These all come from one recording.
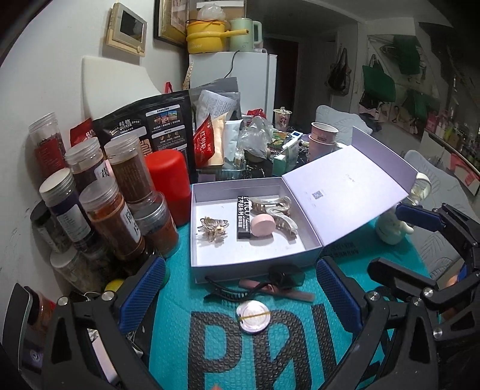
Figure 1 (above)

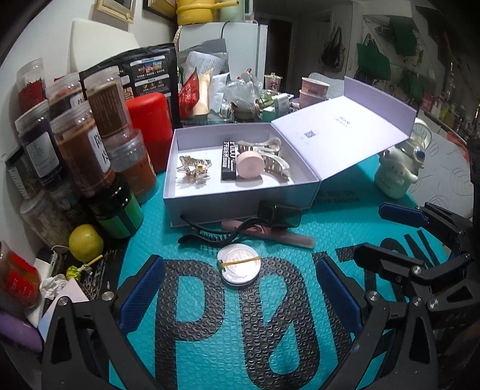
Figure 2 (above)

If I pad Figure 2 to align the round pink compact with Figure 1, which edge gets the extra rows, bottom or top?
top
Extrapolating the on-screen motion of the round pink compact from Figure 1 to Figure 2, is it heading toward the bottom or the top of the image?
the top
